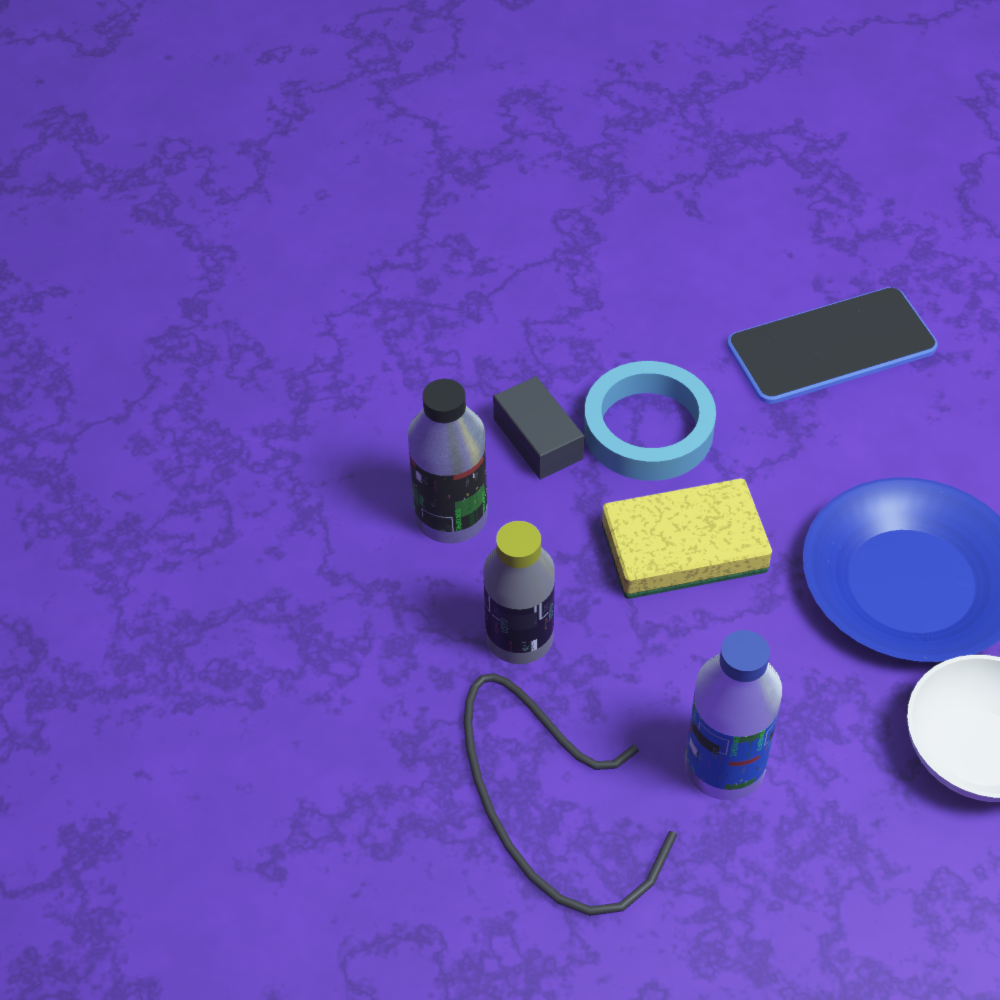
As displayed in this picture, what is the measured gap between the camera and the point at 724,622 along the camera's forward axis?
50.43 inches

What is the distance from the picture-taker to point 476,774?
3.946ft

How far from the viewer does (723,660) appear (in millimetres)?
1094

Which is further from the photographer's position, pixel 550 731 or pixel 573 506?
pixel 573 506

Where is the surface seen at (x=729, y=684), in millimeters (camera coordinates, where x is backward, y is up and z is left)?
(-1104, -115, -143)

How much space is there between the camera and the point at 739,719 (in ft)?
3.649

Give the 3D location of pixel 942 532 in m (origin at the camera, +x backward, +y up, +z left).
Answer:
(-1.319, -0.024, -0.330)

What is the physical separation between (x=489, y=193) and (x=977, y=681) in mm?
616

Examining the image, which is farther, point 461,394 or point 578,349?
point 578,349

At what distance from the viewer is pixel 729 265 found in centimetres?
149.7

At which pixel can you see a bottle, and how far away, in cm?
(519,595), 119.5 cm

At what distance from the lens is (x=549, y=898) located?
115.4cm

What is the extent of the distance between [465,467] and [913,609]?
0.341m

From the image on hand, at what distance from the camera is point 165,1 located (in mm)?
1724

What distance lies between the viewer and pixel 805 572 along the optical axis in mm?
1279

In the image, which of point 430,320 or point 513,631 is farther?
point 430,320

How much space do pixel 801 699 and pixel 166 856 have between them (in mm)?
449

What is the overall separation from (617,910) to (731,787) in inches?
4.48
